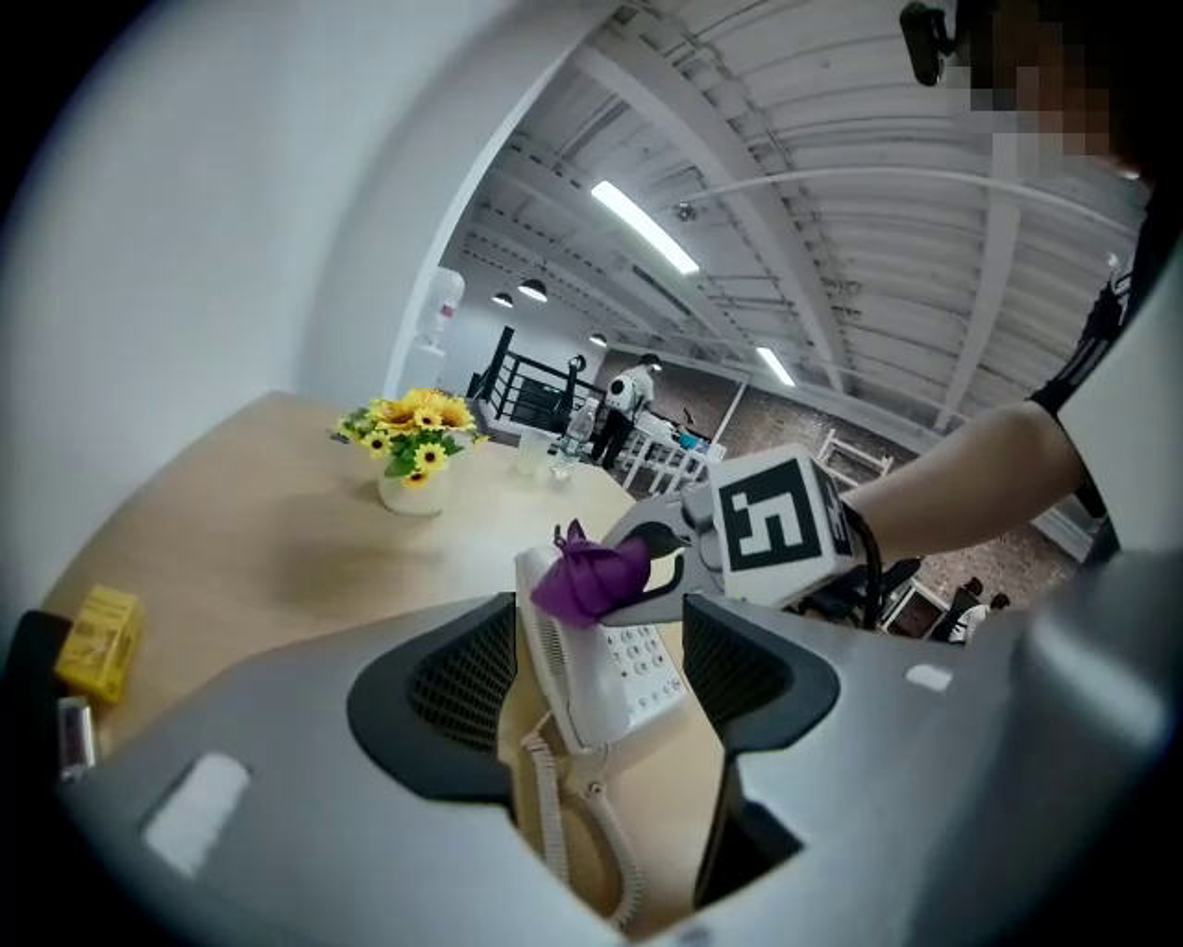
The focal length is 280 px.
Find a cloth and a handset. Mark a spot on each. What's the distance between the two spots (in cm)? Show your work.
Cloth: at (588, 576), depth ≈ 20.4 cm
Handset: at (577, 672), depth ≈ 20.3 cm
Offset across the image ≈ 9.1 cm
Depth offset = 20.4 - 20.3 = 0.1 cm
Distance = sqrt(offset across the image^2 + depth offset^2) = sqrt(9.1^2 + 0.1^2) = 9.1 cm
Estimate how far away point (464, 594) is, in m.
0.294
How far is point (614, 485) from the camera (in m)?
0.907
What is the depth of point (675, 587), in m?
0.191
